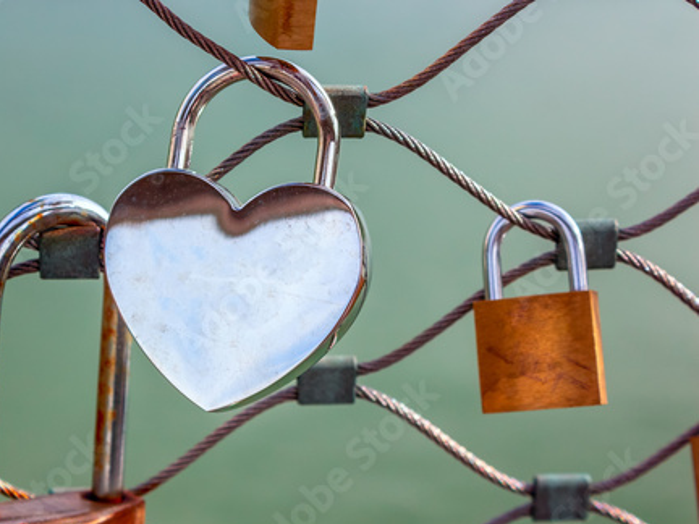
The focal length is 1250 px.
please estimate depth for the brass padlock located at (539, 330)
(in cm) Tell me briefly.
That's 28.2 cm.
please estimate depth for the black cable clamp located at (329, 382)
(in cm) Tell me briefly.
That's 32.0 cm.
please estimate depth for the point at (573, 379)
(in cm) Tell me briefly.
That's 27.7 cm.
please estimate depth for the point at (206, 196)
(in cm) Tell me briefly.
That's 22.0 cm.
